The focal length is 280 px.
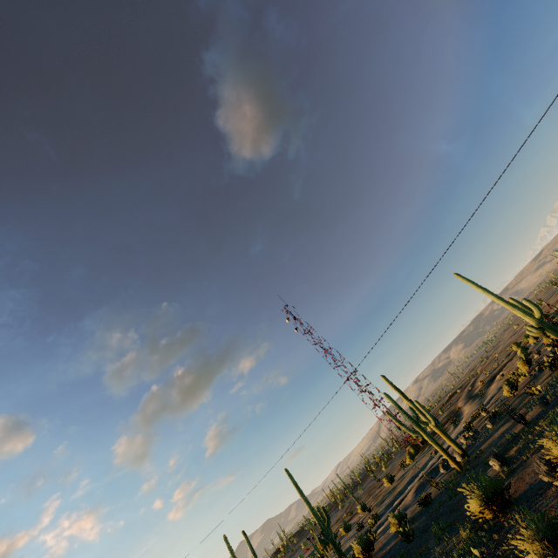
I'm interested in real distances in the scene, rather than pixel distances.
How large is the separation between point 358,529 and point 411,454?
23929 mm

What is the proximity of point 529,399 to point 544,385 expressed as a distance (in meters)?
1.78

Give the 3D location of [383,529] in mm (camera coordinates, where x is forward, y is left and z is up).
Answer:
(29547, -11034, -26546)

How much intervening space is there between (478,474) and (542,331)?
11.5 m

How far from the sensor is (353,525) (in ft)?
180

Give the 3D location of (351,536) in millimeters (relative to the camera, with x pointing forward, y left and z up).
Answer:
(42844, -11180, -39564)

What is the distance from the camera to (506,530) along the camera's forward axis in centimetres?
1209

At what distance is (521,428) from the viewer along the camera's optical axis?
20844 mm

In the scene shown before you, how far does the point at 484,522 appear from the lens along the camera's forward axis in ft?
45.8

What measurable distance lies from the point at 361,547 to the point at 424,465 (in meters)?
27.3

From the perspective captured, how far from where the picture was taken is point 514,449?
18.7 metres

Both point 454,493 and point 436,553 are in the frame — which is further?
point 454,493

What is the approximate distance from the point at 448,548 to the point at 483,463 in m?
8.23

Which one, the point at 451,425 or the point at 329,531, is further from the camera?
the point at 451,425

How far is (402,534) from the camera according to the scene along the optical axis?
1962cm

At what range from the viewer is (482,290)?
23.4 meters

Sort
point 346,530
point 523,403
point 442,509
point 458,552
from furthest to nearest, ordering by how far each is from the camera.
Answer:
point 346,530
point 523,403
point 442,509
point 458,552

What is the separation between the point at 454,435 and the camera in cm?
4400

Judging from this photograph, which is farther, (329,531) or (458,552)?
(329,531)

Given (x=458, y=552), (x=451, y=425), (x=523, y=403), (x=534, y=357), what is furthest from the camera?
(x=451, y=425)

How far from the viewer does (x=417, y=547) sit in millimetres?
18328

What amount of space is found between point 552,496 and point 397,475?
214ft

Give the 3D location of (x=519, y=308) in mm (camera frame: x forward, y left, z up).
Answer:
(21766, -18739, -2279)
